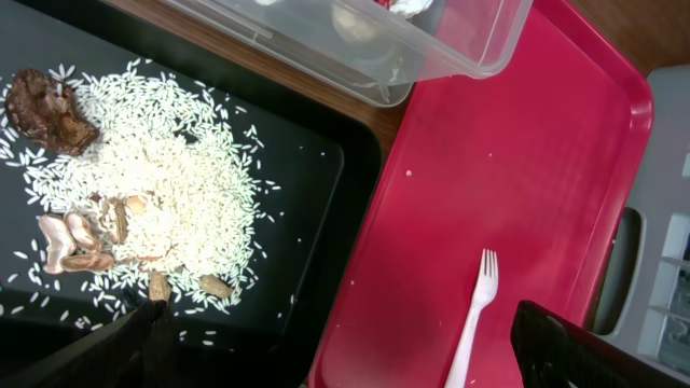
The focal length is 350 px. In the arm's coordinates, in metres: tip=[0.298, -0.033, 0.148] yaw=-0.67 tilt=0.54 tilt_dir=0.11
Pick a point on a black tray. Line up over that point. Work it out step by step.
Black tray: at (262, 354)
Where the gripper would land: (255, 225)
Offset right in the picture ~ 0.004 m
Offset up in the picture ~ -0.094 m
Picture right, in the arm's axes = (cos(yaw), sin(yaw)) = (cos(-0.67), sin(-0.67)) = (0.784, -0.621)
Picture up, in the arm's axes = (-sin(yaw), cos(yaw)) = (0.621, 0.784)
Move = offset right * picture right + offset up * picture up = 0.004 * (0.784, -0.621) + (-0.094) * (0.621, 0.784) = (-0.055, -0.076) m
New position = tip + move = (0.298, -0.033) + (-0.055, -0.076) = (0.243, -0.109) m
Distance to move = sqrt((-0.055)**2 + (-0.076)**2) = 0.094 m
Already lined up (within 0.02 m)? 0.094 >= 0.02, so no
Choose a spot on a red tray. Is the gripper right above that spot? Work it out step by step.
Red tray: at (521, 143)
Where the gripper would land: (255, 225)
Offset right in the picture ~ 0.248 m
Offset up in the picture ~ 0.064 m
Picture right, in the arm's axes = (cos(yaw), sin(yaw)) = (cos(-0.67), sin(-0.67)) = (0.784, -0.621)
Picture up, in the arm's axes = (-sin(yaw), cos(yaw)) = (0.621, 0.784)
Move = offset right * picture right + offset up * picture up = 0.248 * (0.784, -0.621) + 0.064 * (0.621, 0.784) = (0.234, -0.104) m
New position = tip + move = (0.298, -0.033) + (0.234, -0.104) = (0.532, -0.137) m
Distance to move = sqrt(0.234**2 + (-0.104)**2) = 0.256 m
Lined up (within 0.02 m)? 0.256 >= 0.02, so no
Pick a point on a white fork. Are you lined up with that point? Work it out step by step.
White fork: at (487, 280)
Where the gripper would land: (255, 225)
Offset right in the picture ~ 0.212 m
Offset up in the picture ~ -0.064 m
Picture right, in the arm's axes = (cos(yaw), sin(yaw)) = (cos(-0.67), sin(-0.67)) = (0.784, -0.621)
Picture up, in the arm's axes = (-sin(yaw), cos(yaw)) = (0.621, 0.784)
Move = offset right * picture right + offset up * picture up = 0.212 * (0.784, -0.621) + (-0.064) * (0.621, 0.784) = (0.126, -0.182) m
New position = tip + move = (0.298, -0.033) + (0.126, -0.182) = (0.424, -0.215) m
Distance to move = sqrt(0.126**2 + (-0.182)**2) = 0.221 m
Lined up (within 0.02 m)? 0.221 >= 0.02, so no
